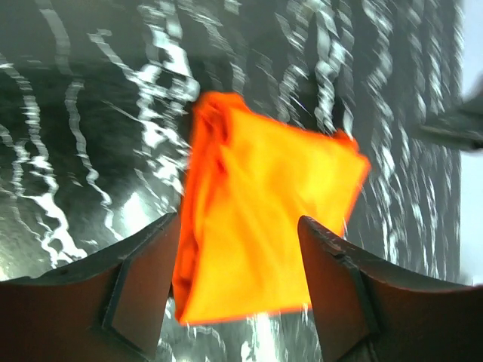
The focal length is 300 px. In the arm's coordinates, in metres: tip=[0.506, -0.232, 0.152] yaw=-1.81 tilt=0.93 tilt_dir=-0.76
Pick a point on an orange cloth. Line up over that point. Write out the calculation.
Orange cloth: at (262, 173)
Going straight down, the gripper lands at: (153, 190)
Gap right in the image ≈ 0.087 m
Gap up in the image ≈ 0.017 m
Image right, in the arm's axes = (cos(yaw), sin(yaw)) = (cos(-1.81), sin(-1.81)) = (-0.237, -0.972)
Image up, in the arm's axes = (-sin(yaw), cos(yaw)) = (0.972, -0.237)
Move = gap right * image right + gap up * image up = 0.087 * (-0.237, -0.972) + 0.017 * (0.972, -0.237) = (-0.004, -0.089) m
Goal = tip + move = (0.506, -0.232) + (-0.004, -0.089) = (0.502, -0.321) m
Distance to move = sqrt((-0.004)^2 + (-0.089)^2) = 0.089 m
Lined up already (within 0.02 m)? 0.089 >= 0.02, so no
